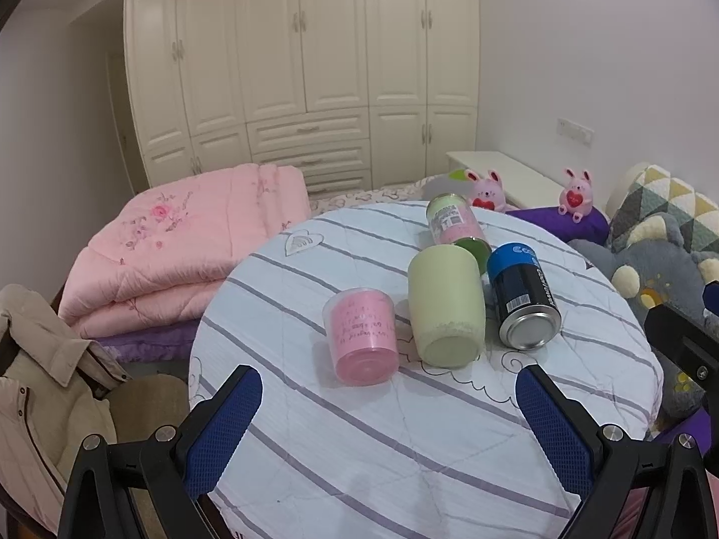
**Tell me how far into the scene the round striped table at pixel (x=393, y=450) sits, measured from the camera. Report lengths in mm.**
215mm

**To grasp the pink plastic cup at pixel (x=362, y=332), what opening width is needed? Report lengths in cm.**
5.9cm

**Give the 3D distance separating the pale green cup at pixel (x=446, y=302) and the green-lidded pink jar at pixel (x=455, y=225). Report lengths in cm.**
14.1cm

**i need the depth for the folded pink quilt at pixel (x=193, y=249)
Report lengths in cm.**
76.3cm

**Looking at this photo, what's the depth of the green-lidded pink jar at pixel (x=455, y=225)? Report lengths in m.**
0.371m

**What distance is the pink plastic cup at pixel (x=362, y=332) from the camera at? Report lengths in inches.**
9.8in

